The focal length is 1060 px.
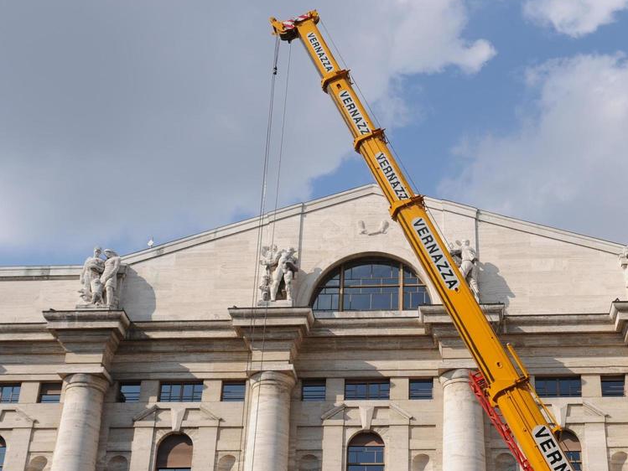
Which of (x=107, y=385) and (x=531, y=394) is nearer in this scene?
(x=531, y=394)

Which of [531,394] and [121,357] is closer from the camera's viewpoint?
[531,394]

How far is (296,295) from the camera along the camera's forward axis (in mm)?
45297

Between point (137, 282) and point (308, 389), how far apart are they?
9170 millimetres

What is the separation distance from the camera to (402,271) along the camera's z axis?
46.2 metres

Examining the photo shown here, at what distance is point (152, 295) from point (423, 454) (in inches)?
548

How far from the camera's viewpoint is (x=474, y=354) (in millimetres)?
30427

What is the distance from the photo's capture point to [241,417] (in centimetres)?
4344

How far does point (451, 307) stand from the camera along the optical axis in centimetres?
3143

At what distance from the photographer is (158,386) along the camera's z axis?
44.8 meters

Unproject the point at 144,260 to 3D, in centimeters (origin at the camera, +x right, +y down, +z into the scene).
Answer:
(-754, 112, 4763)

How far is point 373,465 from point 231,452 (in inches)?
229

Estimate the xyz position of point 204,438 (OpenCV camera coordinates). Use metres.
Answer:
(-4.50, 8.34, 43.17)

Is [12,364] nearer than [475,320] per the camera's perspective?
No

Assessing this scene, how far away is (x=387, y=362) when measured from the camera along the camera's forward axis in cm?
4382

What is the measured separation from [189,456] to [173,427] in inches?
53.7

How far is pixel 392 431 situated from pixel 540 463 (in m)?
14.8

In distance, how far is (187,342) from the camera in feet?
148

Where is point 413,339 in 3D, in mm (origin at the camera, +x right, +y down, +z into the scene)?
(4161, 4354, 43716)

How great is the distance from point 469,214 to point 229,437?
46.6ft

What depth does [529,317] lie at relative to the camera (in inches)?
1681
